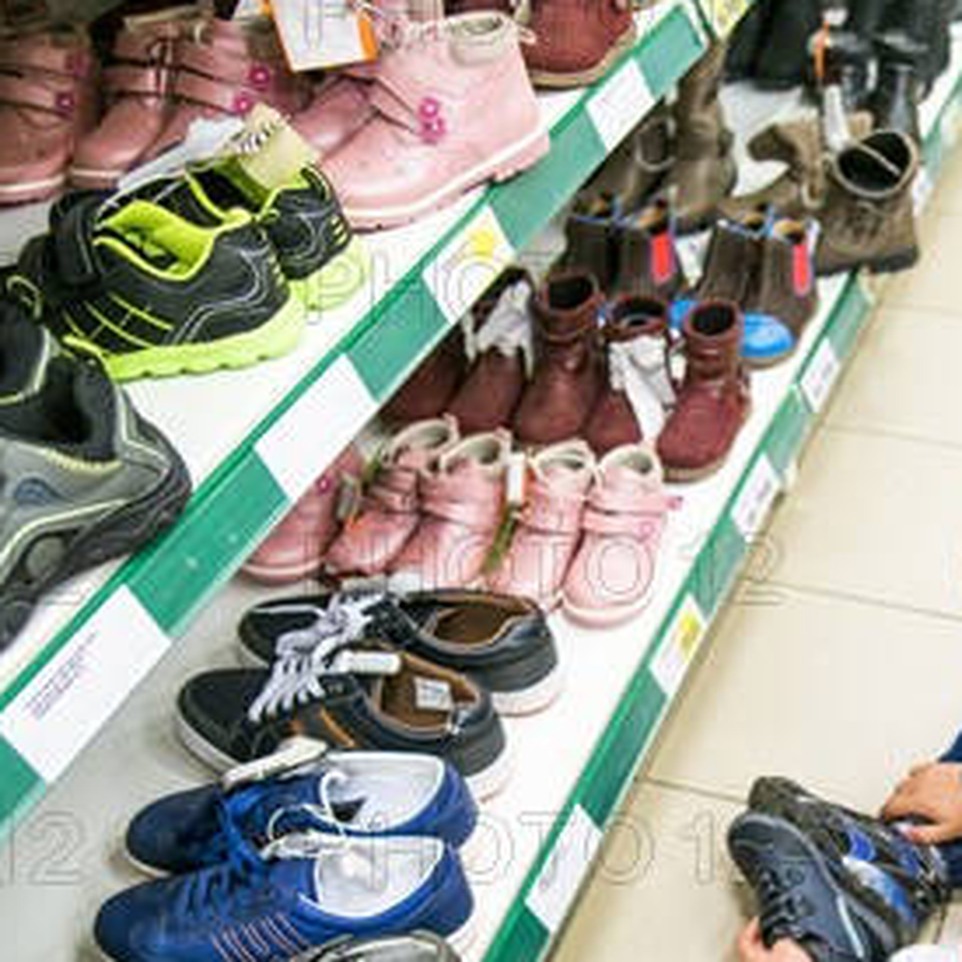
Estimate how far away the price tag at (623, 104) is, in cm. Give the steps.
Edges: (635, 59), (606, 151)
True size ~ 10.1 cm
Apparent size = sqrt((635 - 606)**2 + (151 - 59)**2) = 96 px
Focal length ~ 1350 px
Depth = focal length * true size / apparent size = 1350 * 10.1 / 96 = 142.0 cm
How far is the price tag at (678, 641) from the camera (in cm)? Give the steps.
Edges: (699, 607), (658, 687)
True size ~ 10.5 cm
Apparent size = sqrt((699 - 658)**2 + (687 - 607)**2) = 90 px
Depth = focal length * true size / apparent size = 1350 * 10.5 / 90 = 157.5 cm
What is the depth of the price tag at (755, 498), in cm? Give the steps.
Edges: (772, 463), (738, 532)
True size ~ 10.1 cm
Apparent size = sqrt((772 - 738)**2 + (532 - 463)**2) = 77 px
Depth = focal length * true size / apparent size = 1350 * 10.1 / 77 = 177.1 cm
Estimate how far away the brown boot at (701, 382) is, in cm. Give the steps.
Edges: (729, 303), (689, 482)
True size ~ 22.9 cm
Apparent size = sqrt((729 - 689)**2 + (482 - 303)**2) = 183 px
Depth = focal length * true size / apparent size = 1350 * 22.9 / 183 = 168.9 cm
